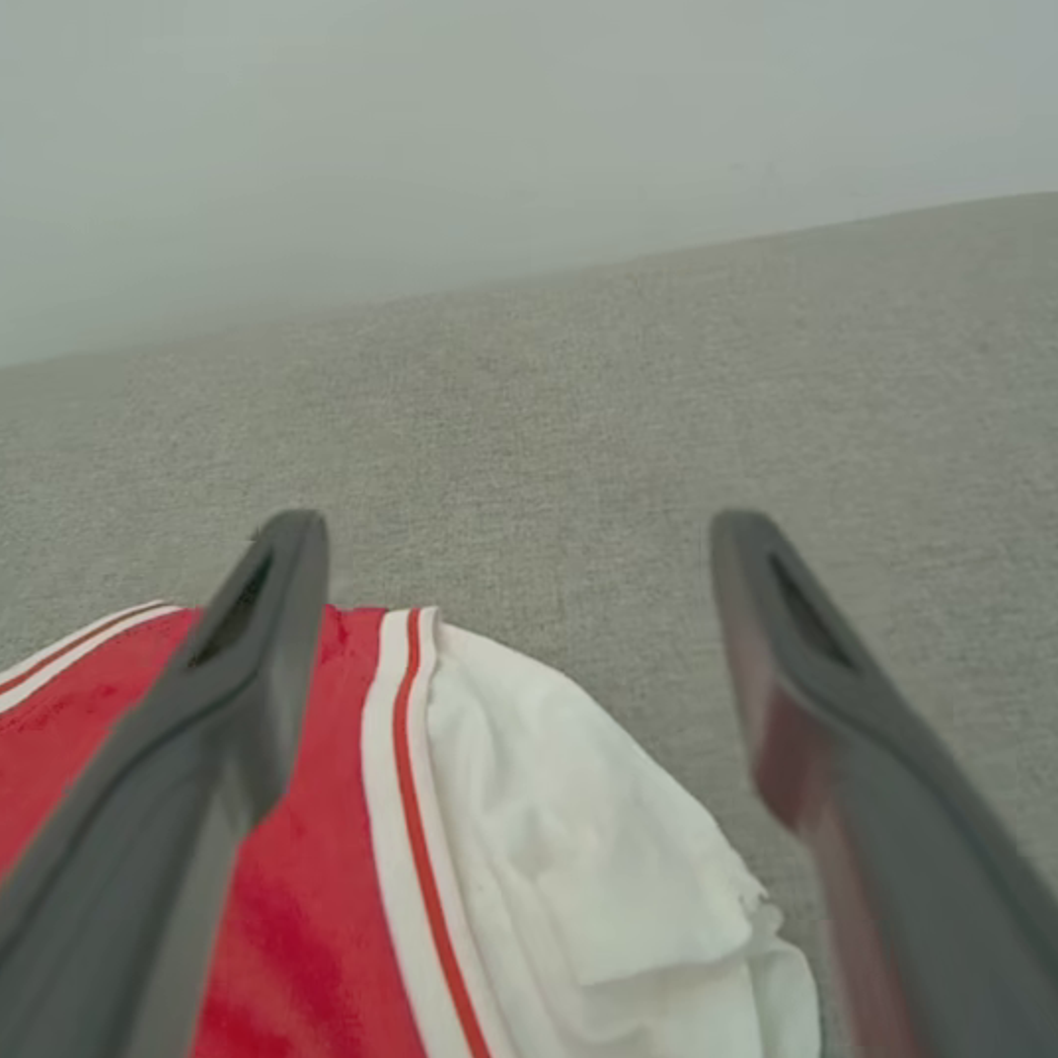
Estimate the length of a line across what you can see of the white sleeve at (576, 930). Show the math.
Real size ≈ 6.0 cm
Opposite edges: (483, 963), (746, 872)
Size in pixels = sqrt((746 - 483)^2 + (963 - 872)^2) = 278 px
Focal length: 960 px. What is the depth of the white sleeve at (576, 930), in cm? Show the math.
Distance = focal length * real size / size in pixels = 960 * 6.0 / 278 = 20.7 cm
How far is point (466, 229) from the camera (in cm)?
63.4
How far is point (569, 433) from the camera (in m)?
0.345
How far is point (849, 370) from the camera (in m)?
0.348
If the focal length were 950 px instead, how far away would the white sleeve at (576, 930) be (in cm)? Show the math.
Distance = focal length * real size / size in pixels = 950 * 6.0 / 278 = 20.5 cm
